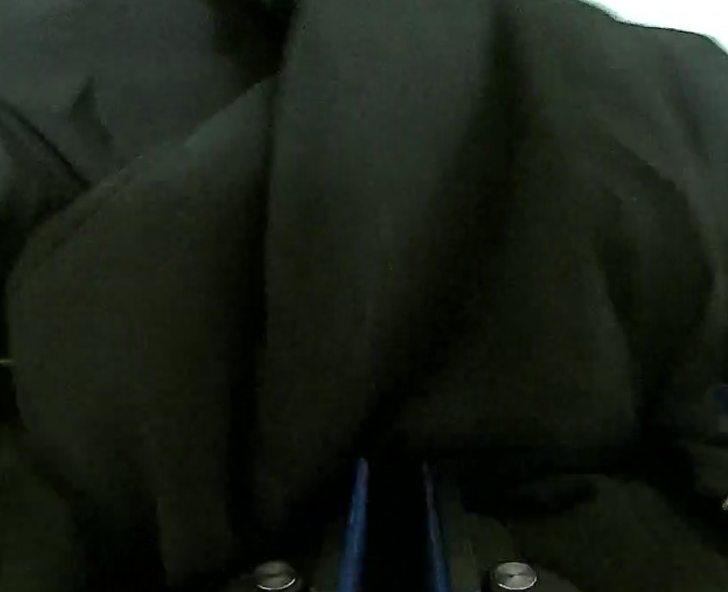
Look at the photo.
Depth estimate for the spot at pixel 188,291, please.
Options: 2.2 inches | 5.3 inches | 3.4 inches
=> 3.4 inches
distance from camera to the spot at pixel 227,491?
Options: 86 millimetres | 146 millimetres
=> 86 millimetres
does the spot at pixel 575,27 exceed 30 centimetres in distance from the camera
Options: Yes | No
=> No
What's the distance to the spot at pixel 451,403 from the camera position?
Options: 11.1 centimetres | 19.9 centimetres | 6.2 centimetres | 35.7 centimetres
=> 11.1 centimetres
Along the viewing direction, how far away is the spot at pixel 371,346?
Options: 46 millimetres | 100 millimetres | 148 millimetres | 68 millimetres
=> 100 millimetres
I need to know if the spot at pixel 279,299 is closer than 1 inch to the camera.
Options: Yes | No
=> No
